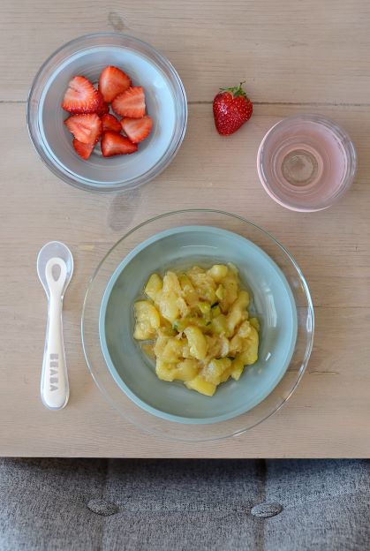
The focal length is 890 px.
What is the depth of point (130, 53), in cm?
72.8
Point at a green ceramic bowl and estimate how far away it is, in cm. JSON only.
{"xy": [263, 306], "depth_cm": 74.6}
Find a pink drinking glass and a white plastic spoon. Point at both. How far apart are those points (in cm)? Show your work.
Pink drinking glass: pixel (306, 162), depth ≈ 75.4 cm
White plastic spoon: pixel (55, 345), depth ≈ 73.9 cm
Gap in the image plane ≈ 26.0 cm
Depth gap = 75.4 - 73.9 = 1.5 cm
Distance = sqrt(gap in the image plane^2 + depth gap^2) = sqrt(26.0^2 + 1.5^2) = 26.0 cm
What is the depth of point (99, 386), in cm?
73.4
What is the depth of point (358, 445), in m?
0.755
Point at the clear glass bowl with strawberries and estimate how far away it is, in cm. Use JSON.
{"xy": [107, 112], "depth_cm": 73.2}
